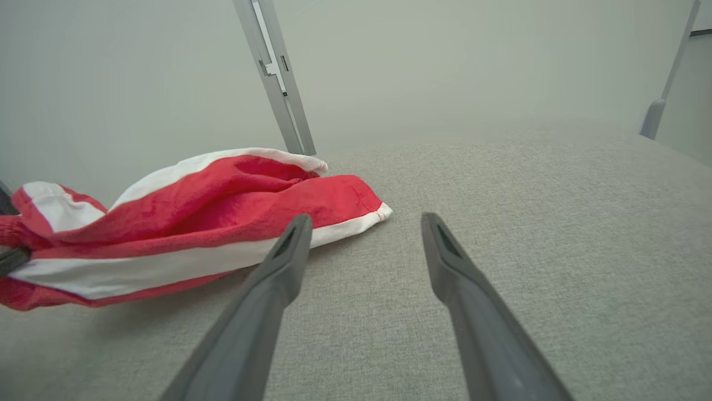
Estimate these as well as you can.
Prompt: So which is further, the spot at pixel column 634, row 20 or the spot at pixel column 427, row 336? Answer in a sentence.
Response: Of the spot at pixel column 634, row 20 and the spot at pixel column 427, row 336, the camera is farther from the spot at pixel column 634, row 20.

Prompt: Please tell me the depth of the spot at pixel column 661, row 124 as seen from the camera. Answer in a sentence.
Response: The depth at the spot at pixel column 661, row 124 is 71.8 cm.

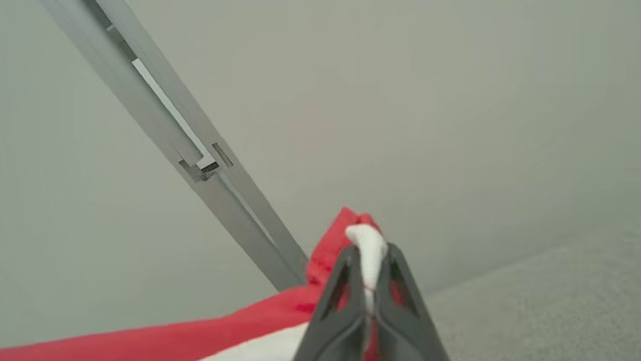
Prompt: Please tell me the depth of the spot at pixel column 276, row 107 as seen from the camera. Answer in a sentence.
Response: The depth at the spot at pixel column 276, row 107 is 52.7 cm.

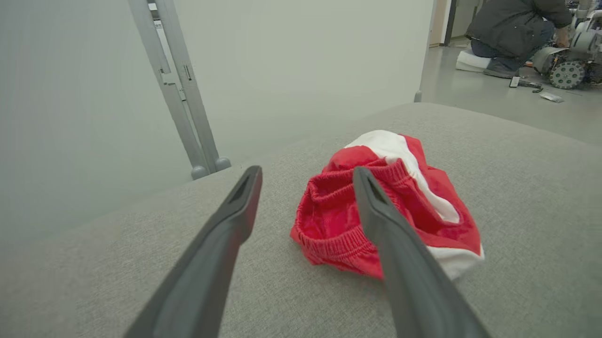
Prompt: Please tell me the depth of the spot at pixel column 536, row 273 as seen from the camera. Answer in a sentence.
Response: The depth at the spot at pixel column 536, row 273 is 19.3 cm.

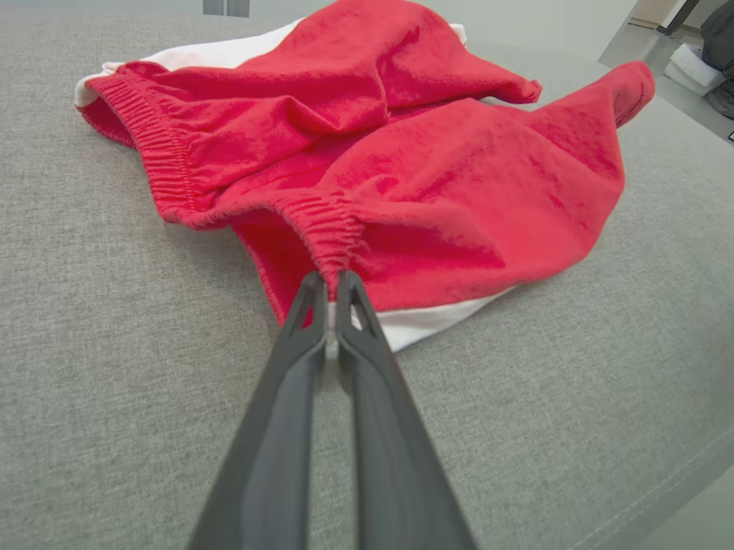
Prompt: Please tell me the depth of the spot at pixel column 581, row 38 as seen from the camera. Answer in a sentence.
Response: The depth at the spot at pixel column 581, row 38 is 97.3 cm.

